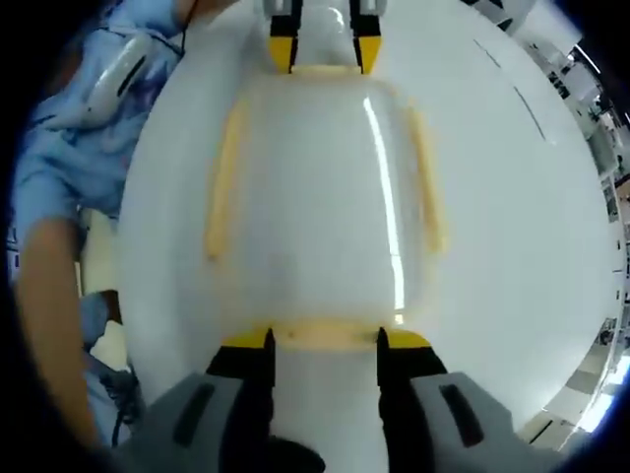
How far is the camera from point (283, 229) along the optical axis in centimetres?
12.7

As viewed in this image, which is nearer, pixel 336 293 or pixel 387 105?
pixel 336 293

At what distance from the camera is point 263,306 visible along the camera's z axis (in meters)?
0.120

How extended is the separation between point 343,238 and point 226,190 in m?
0.087

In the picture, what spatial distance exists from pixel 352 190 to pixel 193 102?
0.618 ft

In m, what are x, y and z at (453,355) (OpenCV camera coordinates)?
(0.094, 0.086, 0.116)

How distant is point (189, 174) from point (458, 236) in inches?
8.24

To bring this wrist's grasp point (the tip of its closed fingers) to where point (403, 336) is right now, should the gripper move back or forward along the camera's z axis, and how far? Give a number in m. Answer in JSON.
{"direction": "back", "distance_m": 0.035}

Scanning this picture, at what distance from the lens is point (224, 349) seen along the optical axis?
0.075 meters

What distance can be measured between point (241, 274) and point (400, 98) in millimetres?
192

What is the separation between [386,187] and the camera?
0.132 meters

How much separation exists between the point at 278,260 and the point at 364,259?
53 millimetres

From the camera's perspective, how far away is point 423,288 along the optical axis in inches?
4.84

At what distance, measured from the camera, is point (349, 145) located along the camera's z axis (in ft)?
0.447

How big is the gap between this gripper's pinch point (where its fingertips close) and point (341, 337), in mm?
11

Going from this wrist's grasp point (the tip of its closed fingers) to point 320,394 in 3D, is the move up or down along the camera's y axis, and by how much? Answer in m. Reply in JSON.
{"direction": "down", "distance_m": 0.049}

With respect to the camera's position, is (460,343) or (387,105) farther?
(387,105)

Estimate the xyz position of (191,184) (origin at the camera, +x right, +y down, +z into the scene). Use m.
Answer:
(-0.104, -0.043, 0.131)

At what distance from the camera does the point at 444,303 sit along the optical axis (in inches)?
4.79

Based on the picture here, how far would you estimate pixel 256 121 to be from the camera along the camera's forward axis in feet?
0.456

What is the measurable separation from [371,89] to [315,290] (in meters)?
0.172

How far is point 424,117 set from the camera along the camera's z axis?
0.468ft

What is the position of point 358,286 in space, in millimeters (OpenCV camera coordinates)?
(20, 28, 123)

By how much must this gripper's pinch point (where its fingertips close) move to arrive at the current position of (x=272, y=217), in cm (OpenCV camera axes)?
(-4.6, -7.0, 0.1)
